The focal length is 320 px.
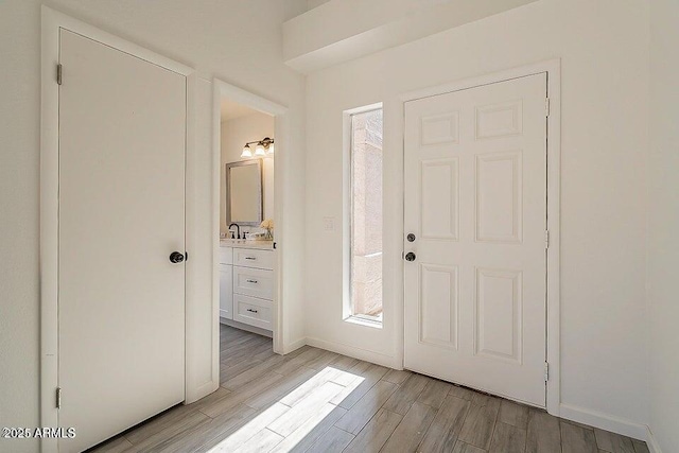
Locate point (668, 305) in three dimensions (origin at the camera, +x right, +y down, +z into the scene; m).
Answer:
(1.46, 0.35, 1.42)

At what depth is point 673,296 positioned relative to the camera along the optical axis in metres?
1.37

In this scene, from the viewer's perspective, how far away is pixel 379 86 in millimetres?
2553

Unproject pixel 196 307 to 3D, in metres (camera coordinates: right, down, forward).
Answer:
(-0.93, 0.53, 2.09)

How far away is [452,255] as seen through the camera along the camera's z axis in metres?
2.25

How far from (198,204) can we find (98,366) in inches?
40.2

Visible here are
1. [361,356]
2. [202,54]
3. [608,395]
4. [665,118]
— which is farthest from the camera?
[361,356]

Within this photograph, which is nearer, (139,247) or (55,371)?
(55,371)

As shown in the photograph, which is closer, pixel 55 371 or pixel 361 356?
pixel 55 371

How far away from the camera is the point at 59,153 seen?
1.50 metres

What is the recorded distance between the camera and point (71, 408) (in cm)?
155

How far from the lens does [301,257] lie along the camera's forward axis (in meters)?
2.96

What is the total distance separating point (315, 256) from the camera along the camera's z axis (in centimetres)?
294

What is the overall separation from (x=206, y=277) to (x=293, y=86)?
1.79m

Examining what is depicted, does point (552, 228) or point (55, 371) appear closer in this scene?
point (55, 371)

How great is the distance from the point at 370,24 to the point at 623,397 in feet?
8.90

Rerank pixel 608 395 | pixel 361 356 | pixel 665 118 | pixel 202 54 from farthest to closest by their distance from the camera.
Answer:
pixel 361 356 → pixel 202 54 → pixel 608 395 → pixel 665 118

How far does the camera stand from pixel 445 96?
226cm

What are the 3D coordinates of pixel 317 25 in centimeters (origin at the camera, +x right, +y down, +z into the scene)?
(-17, -156, 249)

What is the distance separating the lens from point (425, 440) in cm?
170

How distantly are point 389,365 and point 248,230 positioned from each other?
8.28 ft

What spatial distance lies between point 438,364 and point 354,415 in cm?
76

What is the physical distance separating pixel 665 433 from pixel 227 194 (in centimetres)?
442
